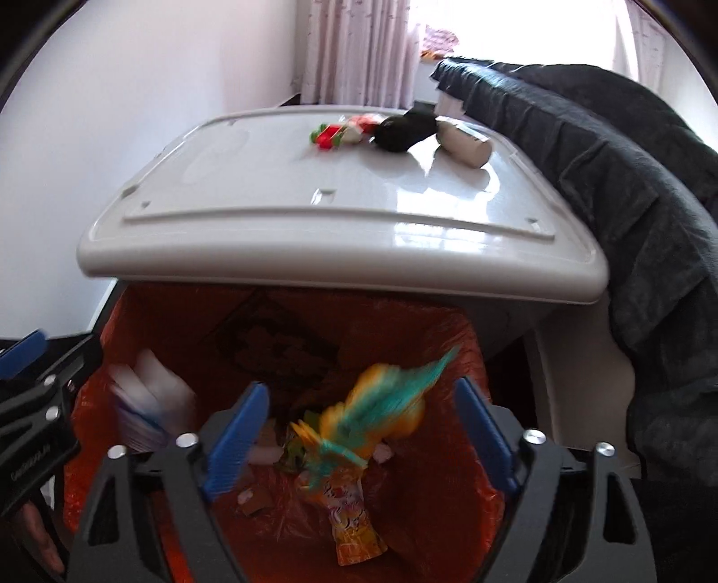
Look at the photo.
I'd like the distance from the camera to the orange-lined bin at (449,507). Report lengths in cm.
Estimated at 18.0 cm.
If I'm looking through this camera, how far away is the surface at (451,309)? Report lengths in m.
0.227 m.
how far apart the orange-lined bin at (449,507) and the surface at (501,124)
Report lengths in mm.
About 709 mm apart.
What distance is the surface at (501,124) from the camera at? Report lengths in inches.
Somewhere near 18.5 in.
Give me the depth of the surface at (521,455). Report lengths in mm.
It's 63 mm away.
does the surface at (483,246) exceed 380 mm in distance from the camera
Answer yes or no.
no
